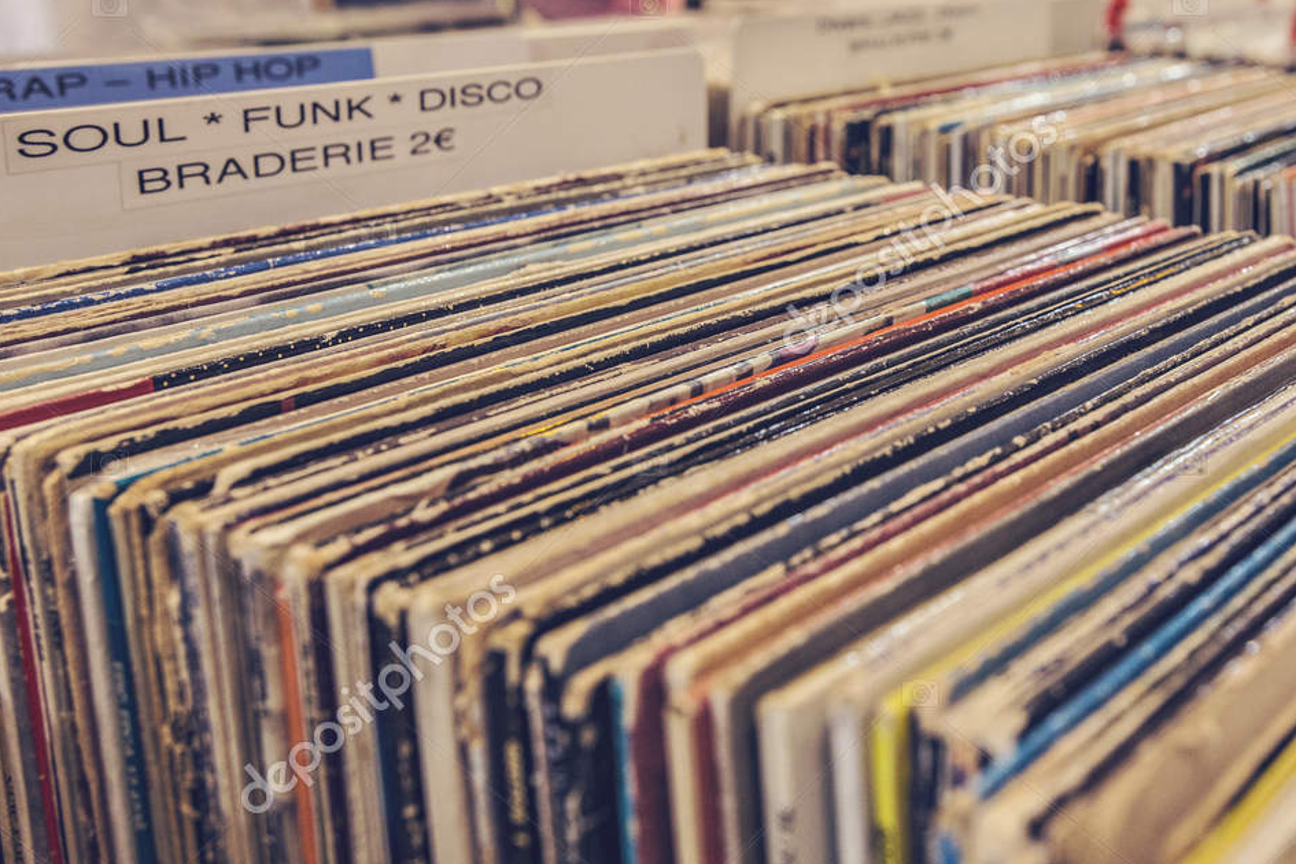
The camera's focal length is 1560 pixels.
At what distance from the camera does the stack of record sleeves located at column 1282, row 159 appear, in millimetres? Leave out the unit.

1039

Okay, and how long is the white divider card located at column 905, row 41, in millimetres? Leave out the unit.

297

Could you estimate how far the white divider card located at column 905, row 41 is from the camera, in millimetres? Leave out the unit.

1223

